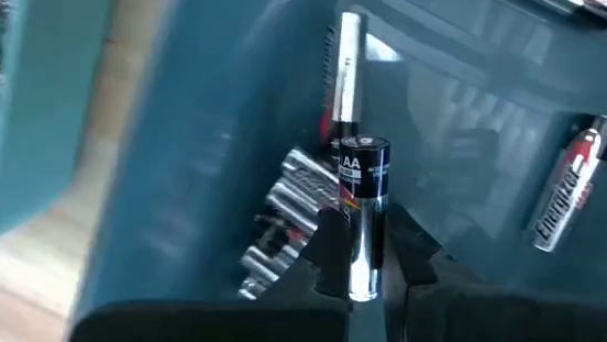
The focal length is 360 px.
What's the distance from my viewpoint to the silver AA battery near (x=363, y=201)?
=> around 9.4 cm
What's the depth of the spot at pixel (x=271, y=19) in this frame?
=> around 13.9 cm
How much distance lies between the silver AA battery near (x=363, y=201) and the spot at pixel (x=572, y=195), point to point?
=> around 8.7 cm
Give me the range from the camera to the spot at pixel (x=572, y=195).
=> around 12.5 cm
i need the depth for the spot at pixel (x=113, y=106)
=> around 15.6 cm
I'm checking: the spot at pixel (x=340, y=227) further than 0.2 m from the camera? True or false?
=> false
